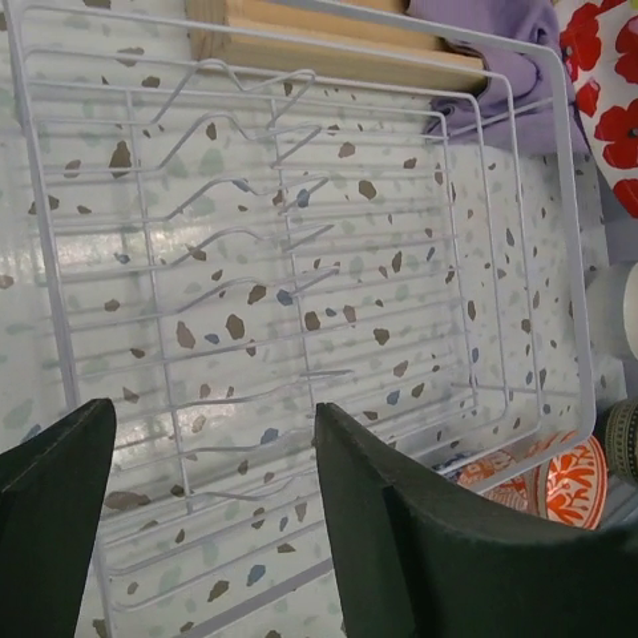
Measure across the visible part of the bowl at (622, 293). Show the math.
Real size ≈ 10.9 cm
Opposite edges: (622, 263), (622, 358)
Size in pixels = 358 − 263 = 95 px
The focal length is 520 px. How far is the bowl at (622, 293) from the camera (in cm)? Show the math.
Distance from the camera = focal length × real size ÷ size in pixels = 520 × 10.9 ÷ 95 = 59.7 cm
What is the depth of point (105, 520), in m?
0.33
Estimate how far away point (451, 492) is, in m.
0.08
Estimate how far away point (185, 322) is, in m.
0.36
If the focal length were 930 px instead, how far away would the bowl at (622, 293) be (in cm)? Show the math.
Distance from the camera = focal length × real size ÷ size in pixels = 930 × 10.9 ÷ 95 = 106.7 cm
